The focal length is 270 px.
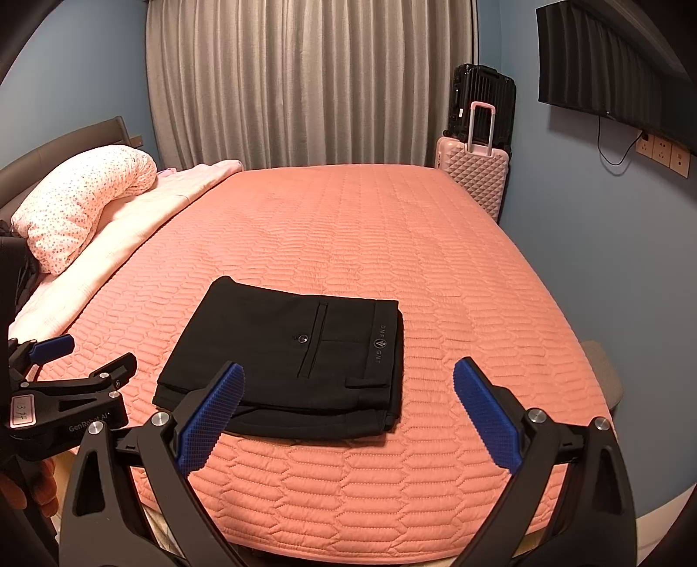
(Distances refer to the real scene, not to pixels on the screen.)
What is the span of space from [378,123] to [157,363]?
1610mm

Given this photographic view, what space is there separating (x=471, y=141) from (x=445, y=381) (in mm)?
1285

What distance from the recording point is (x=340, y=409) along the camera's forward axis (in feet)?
0.945

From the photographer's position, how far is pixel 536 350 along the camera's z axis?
362 millimetres

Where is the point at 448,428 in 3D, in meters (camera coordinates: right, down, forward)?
(0.122, 0.169, 0.278)

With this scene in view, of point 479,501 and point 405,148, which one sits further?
point 405,148

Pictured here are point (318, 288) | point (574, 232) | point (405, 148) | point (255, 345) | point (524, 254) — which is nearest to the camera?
point (255, 345)

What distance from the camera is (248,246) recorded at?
2.063 feet

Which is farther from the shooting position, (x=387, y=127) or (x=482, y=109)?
(x=387, y=127)

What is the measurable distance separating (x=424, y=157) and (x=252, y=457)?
1.665m

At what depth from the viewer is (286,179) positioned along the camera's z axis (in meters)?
1.074

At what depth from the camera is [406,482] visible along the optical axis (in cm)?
22.9

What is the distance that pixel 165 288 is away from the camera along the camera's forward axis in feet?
1.648

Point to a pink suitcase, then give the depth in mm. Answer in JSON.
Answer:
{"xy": [475, 179], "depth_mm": 1236}

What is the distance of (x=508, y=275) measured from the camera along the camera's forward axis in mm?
531

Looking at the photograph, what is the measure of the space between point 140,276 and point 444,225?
0.842 m

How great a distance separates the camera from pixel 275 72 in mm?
1234

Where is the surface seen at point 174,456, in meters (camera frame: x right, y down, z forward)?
(-0.049, 0.047, 0.053)
